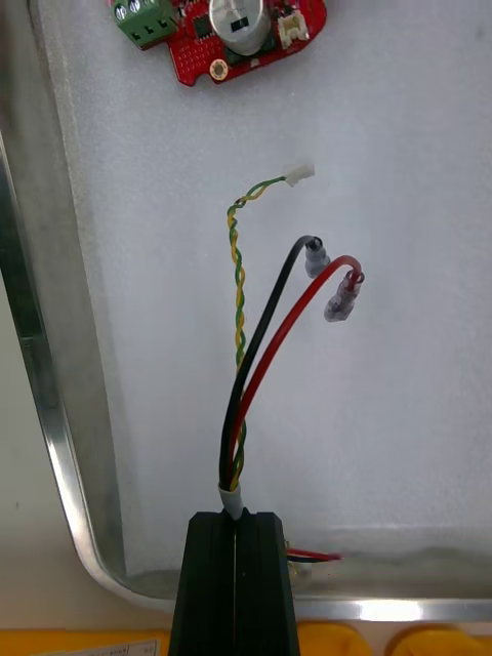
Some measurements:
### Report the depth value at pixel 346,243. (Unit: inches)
Somewhere near 6.1 in.

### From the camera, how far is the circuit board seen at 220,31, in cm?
I'd estimate 11.6 cm.

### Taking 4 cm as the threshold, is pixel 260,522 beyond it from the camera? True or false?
True

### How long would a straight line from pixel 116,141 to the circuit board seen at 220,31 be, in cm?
roughly 5.5 cm

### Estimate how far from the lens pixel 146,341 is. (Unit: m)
Depth: 0.172 m.

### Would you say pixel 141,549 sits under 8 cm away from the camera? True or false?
False

